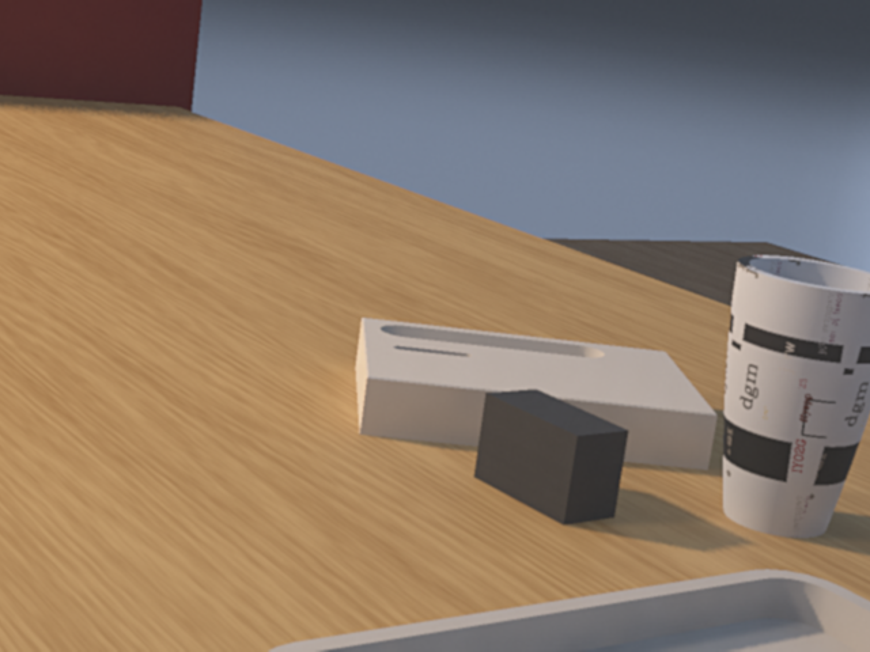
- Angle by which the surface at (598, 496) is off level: 90°
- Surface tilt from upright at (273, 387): 90°
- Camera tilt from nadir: 77°
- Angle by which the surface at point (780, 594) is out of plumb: 0°
